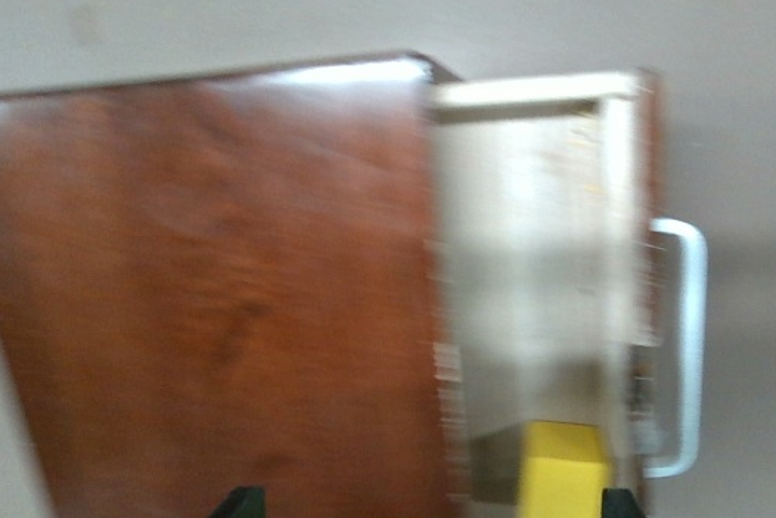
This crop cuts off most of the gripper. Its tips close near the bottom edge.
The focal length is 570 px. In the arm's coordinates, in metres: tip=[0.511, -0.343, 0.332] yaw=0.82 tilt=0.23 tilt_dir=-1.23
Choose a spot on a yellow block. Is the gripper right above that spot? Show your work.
Yellow block: pixel (562, 475)
Where the gripper would land: (488, 291)
Error right in the picture ~ 0.047 m
Error up in the picture ~ -0.099 m
Picture right, in the arm's axes = (cos(yaw), sin(yaw)) = (cos(0.82), sin(0.82)) = (0.682, 0.731)
Picture up, in the arm's axes = (-sin(yaw), cos(yaw)) = (-0.731, 0.682)
Move = error right * picture right + error up * picture up = 0.047 * (0.682, 0.731) + (-0.099) * (-0.731, 0.682) = (0.104, -0.033) m
New position = tip + move = (0.511, -0.343) + (0.104, -0.033) = (0.615, -0.376) m
Length of the move = sqrt(0.104**2 + (-0.033)**2) = 0.109 m
Lined up (within 0.02 m)? 0.109 >= 0.02, so no
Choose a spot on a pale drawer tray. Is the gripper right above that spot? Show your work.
Pale drawer tray: pixel (540, 251)
Where the gripper would land: (488, 291)
Error right in the picture ~ 0.032 m
Error up in the picture ~ 0.026 m
Picture right, in the arm's axes = (cos(yaw), sin(yaw)) = (cos(0.82), sin(0.82)) = (0.682, 0.731)
Picture up, in the arm's axes = (-sin(yaw), cos(yaw)) = (-0.731, 0.682)
Move = error right * picture right + error up * picture up = 0.032 * (0.682, 0.731) + 0.026 * (-0.731, 0.682) = (0.003, 0.041) m
New position = tip + move = (0.511, -0.343) + (0.003, 0.041) = (0.514, -0.302) m
Length of the move = sqrt(0.003**2 + 0.041**2) = 0.041 m
Lined up (within 0.02 m)? 0.041 >= 0.02, so no
